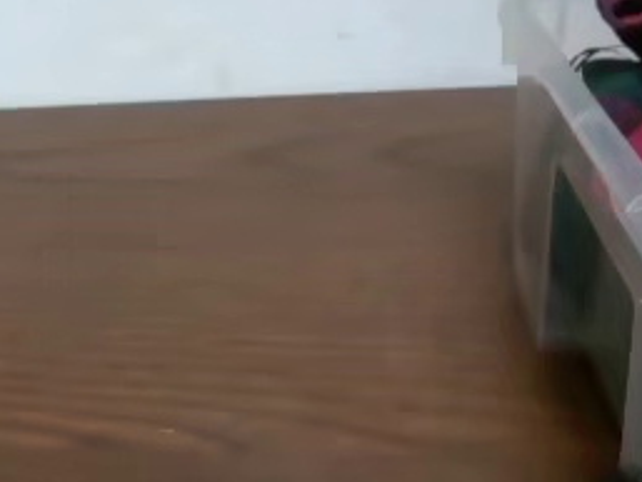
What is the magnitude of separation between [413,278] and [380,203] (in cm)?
7.5

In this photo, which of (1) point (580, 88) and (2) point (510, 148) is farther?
(2) point (510, 148)

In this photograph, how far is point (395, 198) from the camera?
0.487 m

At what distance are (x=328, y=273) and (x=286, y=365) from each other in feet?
0.237

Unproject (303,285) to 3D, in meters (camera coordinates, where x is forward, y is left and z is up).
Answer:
(0.414, 0.010, -0.023)

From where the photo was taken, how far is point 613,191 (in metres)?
0.227

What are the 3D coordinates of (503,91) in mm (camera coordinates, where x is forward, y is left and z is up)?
(618, -129, 109)

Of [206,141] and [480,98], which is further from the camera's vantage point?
[480,98]

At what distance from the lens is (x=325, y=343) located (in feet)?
1.237

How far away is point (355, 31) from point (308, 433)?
1.146 feet

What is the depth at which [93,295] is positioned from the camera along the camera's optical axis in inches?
15.94

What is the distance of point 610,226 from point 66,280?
0.276m

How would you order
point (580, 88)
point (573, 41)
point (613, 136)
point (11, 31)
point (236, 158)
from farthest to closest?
point (11, 31) > point (236, 158) > point (573, 41) > point (580, 88) > point (613, 136)

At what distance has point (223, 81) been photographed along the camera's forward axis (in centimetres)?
60.8

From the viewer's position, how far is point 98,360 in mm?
363

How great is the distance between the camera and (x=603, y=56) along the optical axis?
33.9cm

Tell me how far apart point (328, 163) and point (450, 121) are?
0.103 metres

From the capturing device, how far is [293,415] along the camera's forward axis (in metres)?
0.338

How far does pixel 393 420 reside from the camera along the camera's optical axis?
1.108 ft

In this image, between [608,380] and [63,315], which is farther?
[63,315]

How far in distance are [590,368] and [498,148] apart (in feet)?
0.689

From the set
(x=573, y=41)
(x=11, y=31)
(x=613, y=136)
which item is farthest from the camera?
(x=11, y=31)

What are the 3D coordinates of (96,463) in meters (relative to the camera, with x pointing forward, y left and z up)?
(0.313, 0.089, -0.088)
